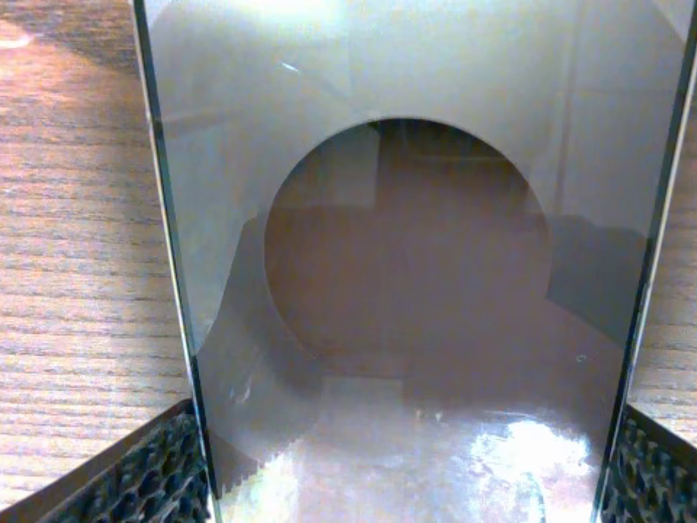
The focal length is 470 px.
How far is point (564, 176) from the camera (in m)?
0.075
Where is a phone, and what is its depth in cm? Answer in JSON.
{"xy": [416, 147], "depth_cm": 7.4}
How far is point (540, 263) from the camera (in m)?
0.079
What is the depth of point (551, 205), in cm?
7.6
